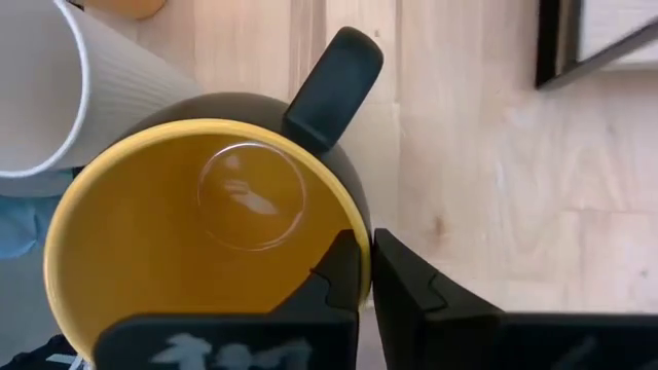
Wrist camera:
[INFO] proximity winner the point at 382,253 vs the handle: The point at 382,253.
